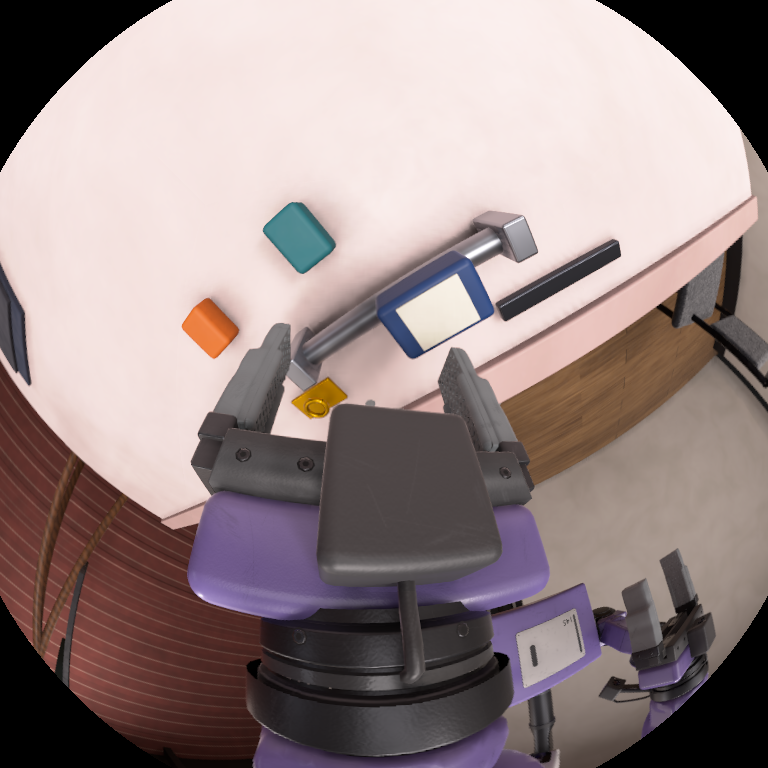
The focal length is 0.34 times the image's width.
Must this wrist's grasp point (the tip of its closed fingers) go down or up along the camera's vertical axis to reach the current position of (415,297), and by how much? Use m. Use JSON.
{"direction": "up", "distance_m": 0.034}

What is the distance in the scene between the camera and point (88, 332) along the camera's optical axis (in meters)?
0.241

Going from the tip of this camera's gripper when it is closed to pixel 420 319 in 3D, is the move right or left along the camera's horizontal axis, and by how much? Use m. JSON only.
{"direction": "right", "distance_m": 0.032}

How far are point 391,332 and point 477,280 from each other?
0.065 m

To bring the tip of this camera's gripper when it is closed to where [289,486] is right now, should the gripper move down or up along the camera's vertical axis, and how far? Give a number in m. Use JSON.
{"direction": "down", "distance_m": 0.044}

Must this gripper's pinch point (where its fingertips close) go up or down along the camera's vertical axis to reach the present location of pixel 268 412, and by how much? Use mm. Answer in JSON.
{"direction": "down", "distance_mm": 31}

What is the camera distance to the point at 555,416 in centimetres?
157.1

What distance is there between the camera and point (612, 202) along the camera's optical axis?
0.587 feet

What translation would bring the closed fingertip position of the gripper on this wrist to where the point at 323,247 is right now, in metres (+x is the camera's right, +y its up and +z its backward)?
(-0.042, 0.097, -0.042)

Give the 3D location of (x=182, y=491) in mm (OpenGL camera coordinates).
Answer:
(-559, -298, -541)

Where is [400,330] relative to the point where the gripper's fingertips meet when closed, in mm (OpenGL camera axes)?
(19, 16, -11)

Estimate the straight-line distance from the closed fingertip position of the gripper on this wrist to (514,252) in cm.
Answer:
14.2

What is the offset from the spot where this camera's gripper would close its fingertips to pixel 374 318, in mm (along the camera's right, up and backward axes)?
(1, 39, -68)

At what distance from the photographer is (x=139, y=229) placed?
0.583ft

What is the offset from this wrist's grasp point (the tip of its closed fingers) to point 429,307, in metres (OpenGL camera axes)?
(0.037, 0.029, 0.000)

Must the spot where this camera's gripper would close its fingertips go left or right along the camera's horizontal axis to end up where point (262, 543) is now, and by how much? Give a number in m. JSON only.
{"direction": "left", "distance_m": 0.018}

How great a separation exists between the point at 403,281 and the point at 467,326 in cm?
5.3

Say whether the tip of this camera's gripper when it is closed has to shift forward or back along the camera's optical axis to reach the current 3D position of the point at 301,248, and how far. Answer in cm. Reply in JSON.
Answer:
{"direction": "forward", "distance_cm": 4.1}

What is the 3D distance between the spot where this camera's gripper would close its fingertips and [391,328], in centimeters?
2.4

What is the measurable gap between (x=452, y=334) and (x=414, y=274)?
4.9cm
